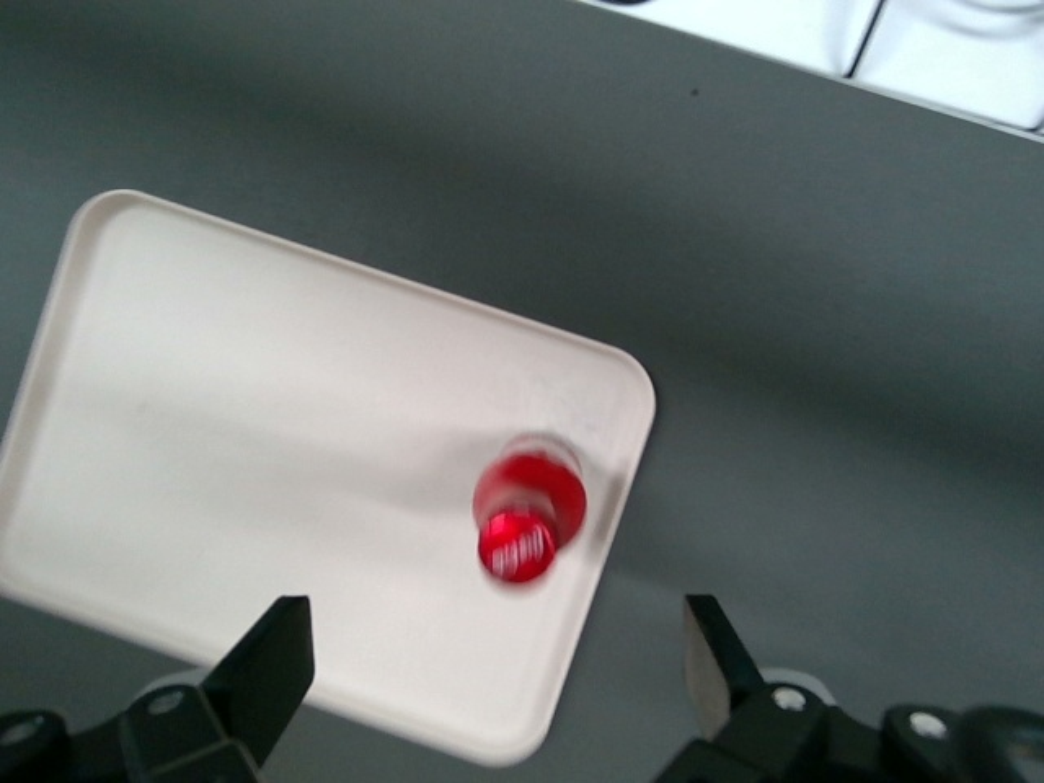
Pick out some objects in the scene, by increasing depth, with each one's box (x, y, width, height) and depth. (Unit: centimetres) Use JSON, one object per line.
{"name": "red bottle", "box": [473, 436, 113, 146], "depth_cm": 24.6}
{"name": "white rectangular tray", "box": [0, 191, 654, 574], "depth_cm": 39.6}

